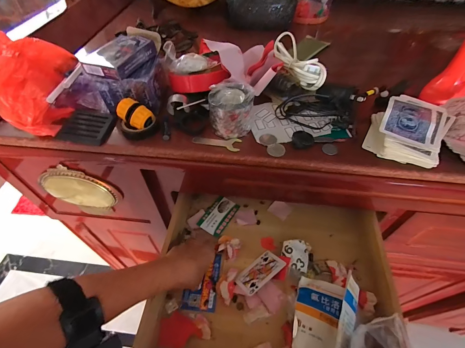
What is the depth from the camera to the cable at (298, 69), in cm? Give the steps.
Edges: (276, 38), (321, 85)
Physical size across the view ≈ 10.5 cm
Size in the image = sqrt((321 - 276)^2 + (85 - 38)^2) = 65 px
Focal length ≈ 240 px
Distance = focal length * physical size / size in the image = 240 * 10.5 / 65 = 38.8 cm
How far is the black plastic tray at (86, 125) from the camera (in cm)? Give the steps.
Edges: (63, 122), (112, 132)
Physical size across the view ≈ 7.2 cm
Size in the image = sqrt((112 - 63)^2 + (132 - 122)^2) = 50 px
Distance = focal length * physical size / size in the image = 240 * 7.2 / 50 = 34.6 cm
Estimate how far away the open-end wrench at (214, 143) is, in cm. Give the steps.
Edges: (192, 140), (241, 142)
Physical size across the view ≈ 6.8 cm
Size in the image = sqrt((241 - 192)^2 + (142 - 140)^2) = 49 px
Distance = focal length * physical size / size in the image = 240 * 6.8 / 49 = 33.3 cm
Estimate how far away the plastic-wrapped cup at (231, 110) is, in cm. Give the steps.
Edges: (229, 81), (229, 139)
Physical size across the view ≈ 8.0 cm
Size in the image = 139 - 81 = 58 px
Distance = focal length * physical size / size in the image = 240 * 8.0 / 58 = 33.1 cm
